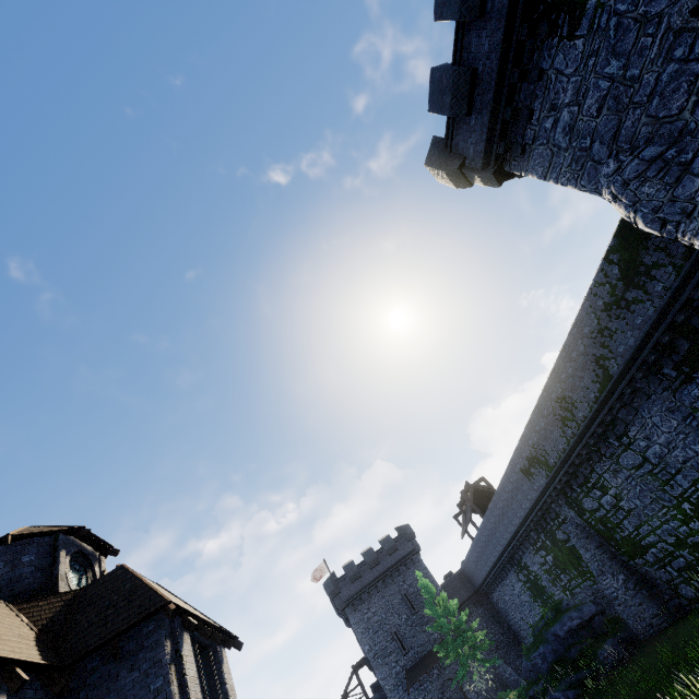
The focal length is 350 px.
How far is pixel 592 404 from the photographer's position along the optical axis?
16672 mm

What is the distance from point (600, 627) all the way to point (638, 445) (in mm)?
12504

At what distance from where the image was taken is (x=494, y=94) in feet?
37.6

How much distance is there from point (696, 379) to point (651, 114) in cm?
977

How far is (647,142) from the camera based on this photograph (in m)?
9.05

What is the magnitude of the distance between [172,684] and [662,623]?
73.8 feet

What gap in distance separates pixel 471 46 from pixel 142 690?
72.3 feet

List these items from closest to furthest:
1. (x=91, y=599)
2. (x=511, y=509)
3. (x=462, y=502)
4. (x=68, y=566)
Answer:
1. (x=91, y=599)
2. (x=68, y=566)
3. (x=511, y=509)
4. (x=462, y=502)

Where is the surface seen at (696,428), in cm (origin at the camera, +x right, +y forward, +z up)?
(1357, 1367, -310)

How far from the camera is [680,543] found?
53.2 feet

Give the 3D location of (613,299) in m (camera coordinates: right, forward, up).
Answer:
(10.48, 13.89, 1.98)

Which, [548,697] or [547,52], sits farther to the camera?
[548,697]

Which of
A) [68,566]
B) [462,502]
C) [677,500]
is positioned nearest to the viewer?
[68,566]

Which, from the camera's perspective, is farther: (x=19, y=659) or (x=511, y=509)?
(x=511, y=509)

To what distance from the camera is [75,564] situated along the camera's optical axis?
49.9 ft

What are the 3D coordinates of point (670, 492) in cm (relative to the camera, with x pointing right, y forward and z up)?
(1435, 1565, -638)

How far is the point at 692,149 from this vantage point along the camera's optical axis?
8211 millimetres

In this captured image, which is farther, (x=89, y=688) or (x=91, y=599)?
(x=91, y=599)

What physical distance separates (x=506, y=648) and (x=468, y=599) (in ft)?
16.9

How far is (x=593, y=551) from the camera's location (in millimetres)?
20438

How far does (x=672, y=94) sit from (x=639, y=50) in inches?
53.3

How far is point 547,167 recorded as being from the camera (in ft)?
37.6

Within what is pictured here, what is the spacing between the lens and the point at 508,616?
36219 mm
